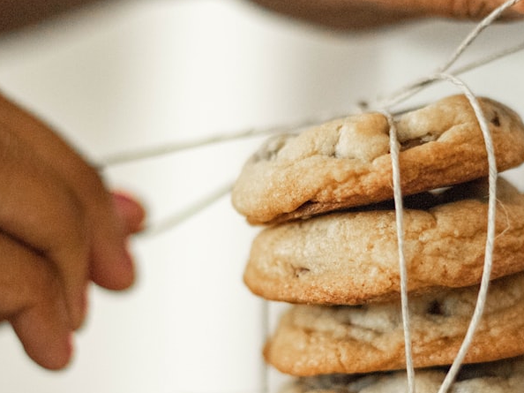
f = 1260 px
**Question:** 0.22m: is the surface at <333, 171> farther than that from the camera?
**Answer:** Yes

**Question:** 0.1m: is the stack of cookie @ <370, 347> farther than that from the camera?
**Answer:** Yes

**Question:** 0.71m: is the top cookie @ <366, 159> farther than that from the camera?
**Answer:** No

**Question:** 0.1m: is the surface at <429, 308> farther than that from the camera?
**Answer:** Yes

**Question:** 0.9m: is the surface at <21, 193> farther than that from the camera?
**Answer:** No

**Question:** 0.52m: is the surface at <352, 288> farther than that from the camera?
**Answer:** No

